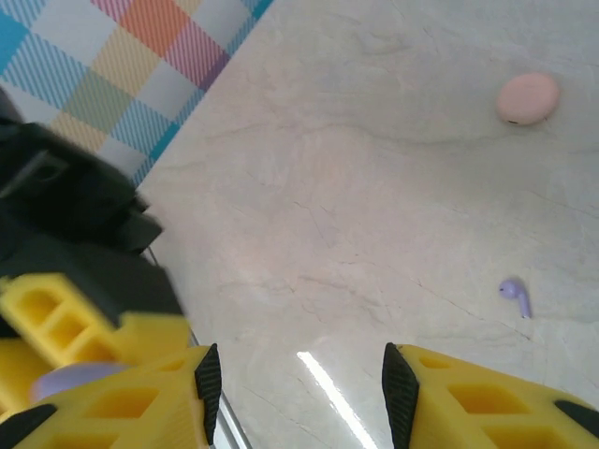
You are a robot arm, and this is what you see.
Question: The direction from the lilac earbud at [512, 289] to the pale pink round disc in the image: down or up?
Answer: up

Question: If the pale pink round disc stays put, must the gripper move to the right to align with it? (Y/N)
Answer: Y

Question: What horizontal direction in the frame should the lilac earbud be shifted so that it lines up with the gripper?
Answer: left

